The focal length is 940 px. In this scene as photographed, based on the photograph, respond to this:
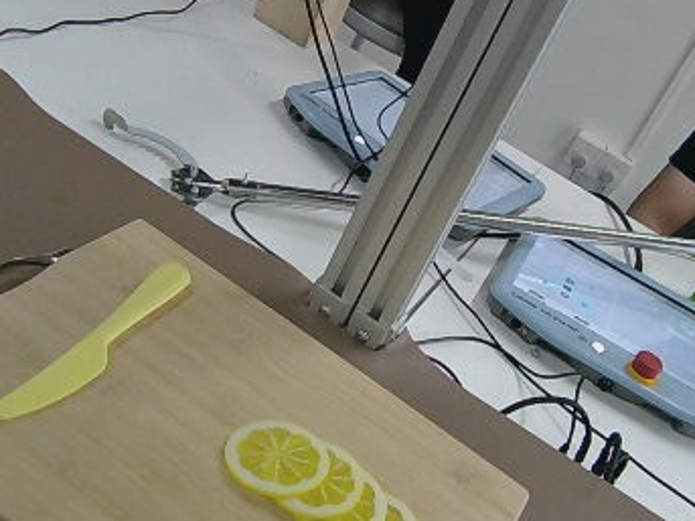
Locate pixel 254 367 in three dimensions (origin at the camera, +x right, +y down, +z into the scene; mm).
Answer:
(-58, 67, 600)

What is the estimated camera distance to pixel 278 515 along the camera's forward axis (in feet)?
1.703

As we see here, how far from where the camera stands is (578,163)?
253.8 centimetres

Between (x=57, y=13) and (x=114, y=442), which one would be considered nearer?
(x=114, y=442)

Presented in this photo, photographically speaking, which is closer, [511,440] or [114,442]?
[114,442]

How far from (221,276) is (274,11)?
75.6 cm

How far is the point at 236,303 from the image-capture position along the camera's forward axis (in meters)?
0.642

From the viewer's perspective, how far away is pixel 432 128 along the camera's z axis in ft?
1.929

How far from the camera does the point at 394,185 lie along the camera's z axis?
0.616 m

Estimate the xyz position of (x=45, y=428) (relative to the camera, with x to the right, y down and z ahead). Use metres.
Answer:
(-0.157, 0.087, 0.509)

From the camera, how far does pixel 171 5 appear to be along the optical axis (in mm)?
1264

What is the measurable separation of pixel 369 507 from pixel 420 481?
0.055m

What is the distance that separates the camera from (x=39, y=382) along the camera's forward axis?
52.8cm

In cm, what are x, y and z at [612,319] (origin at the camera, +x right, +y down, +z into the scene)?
(28.7, 6.4, 99.8)

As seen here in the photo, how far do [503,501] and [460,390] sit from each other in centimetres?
10.7

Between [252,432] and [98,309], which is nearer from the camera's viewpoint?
[252,432]

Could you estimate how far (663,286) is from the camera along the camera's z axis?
1.088 m

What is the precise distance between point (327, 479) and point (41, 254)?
24.8 cm

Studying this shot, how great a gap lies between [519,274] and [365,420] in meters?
0.441

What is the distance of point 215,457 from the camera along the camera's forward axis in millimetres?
535

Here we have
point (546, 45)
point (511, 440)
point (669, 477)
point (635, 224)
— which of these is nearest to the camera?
point (546, 45)

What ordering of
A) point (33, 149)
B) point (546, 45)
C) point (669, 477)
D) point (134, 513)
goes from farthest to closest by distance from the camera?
point (669, 477)
point (33, 149)
point (546, 45)
point (134, 513)

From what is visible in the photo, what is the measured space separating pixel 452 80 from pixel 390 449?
23.2cm
